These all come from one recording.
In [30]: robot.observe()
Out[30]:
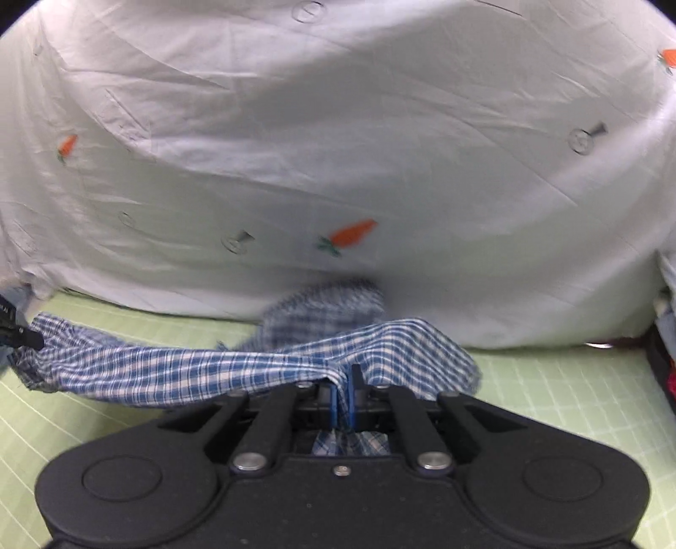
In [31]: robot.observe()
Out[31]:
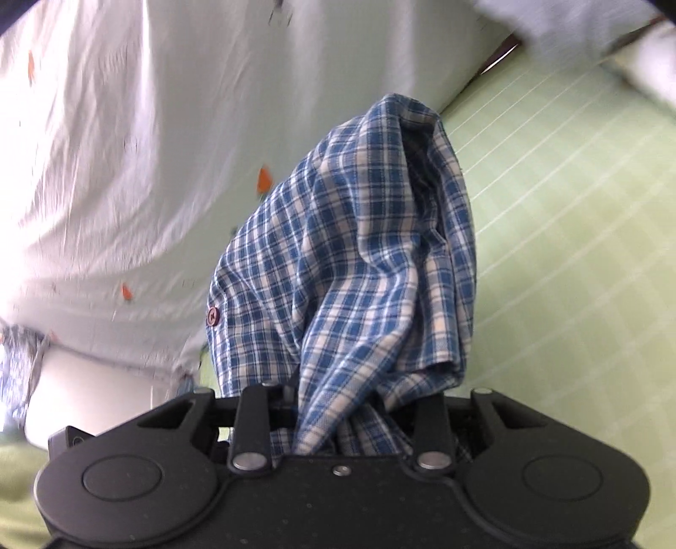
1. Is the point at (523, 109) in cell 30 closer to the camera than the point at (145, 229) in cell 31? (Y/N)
Y.
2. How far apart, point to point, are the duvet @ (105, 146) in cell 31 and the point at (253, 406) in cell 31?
48.3 centimetres.
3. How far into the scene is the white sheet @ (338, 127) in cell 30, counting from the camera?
25.6 centimetres.
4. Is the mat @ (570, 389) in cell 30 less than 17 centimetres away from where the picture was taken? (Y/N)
N.
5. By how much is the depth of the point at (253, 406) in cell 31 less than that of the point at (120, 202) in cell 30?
26.4 centimetres.
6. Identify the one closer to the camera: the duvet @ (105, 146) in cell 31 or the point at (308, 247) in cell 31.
The point at (308, 247) in cell 31.
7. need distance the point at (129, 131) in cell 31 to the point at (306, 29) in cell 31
27.6 centimetres.
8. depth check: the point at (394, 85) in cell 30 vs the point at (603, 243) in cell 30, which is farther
The point at (603, 243) in cell 30.
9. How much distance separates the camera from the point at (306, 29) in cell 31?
26.8 centimetres.
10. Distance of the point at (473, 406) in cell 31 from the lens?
8.3 centimetres.
